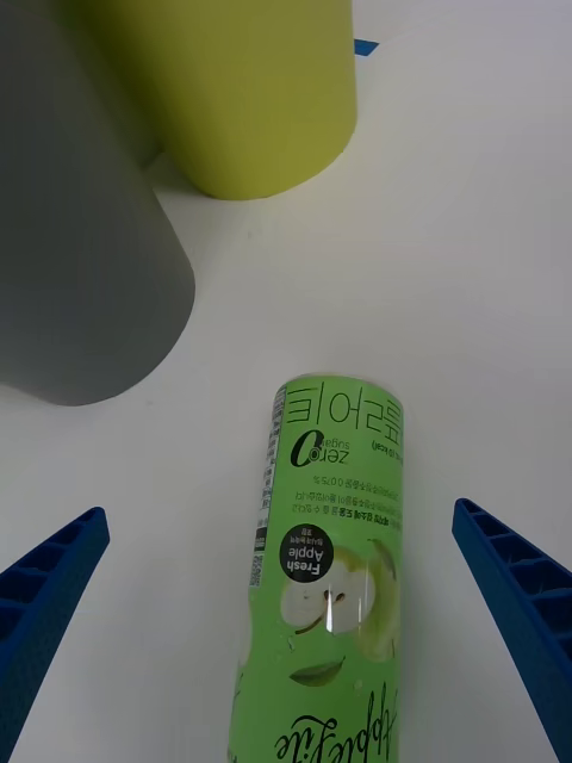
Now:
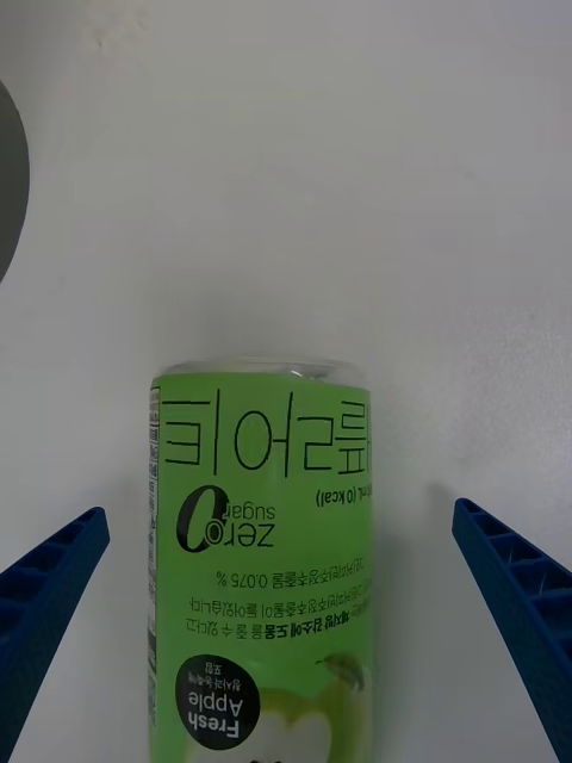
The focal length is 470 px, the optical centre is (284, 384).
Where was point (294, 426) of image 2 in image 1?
[362, 404]
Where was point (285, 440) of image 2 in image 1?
[357, 409]
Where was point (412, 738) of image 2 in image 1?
[430, 677]
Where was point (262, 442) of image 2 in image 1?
[344, 409]
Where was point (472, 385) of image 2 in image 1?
[467, 425]
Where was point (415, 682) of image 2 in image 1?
[432, 630]
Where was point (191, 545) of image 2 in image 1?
[299, 462]
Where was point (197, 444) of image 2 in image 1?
[308, 409]
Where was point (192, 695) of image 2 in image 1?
[291, 550]
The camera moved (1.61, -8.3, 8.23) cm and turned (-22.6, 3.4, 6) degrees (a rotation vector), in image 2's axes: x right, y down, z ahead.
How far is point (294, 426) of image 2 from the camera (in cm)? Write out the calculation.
In image 1: (362, 404)
Lens distortion: small
Corrected for the turn = (362, 404) rotated by (22.6, -3.4, -6) degrees = (329, 205)
Disparity in y = 205 - 426 = -221 px
Pixels from centre = 205 - 384 = -179 px
Depth = (focal length × move down - pixels from centre × move ahead) / disparity = (470 × (-8.3) - (-179) × 8.23) / (-221) = (-3901 - (-1473.17)) / (-221) = -2427.83 / (-221) = 11.0 cm
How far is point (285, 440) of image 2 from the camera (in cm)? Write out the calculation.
In image 1: (357, 409)
Lens distortion: small
Corrected for the turn = (357, 409) rotated by (22.6, -3.4, -6) degrees = (324, 211)
Disparity in y = 211 - 440 = -229 px
Pixels from centre = 211 - 384 = -173 px
Depth = (focal length × move down - pixels from centre × move ahead) / disparity = (470 × (-8.3) - (-173) × 8.23) / (-229) = (-3901 - (-1423.79)) / (-229) = -2477.21 / (-229) = 10.8 cm
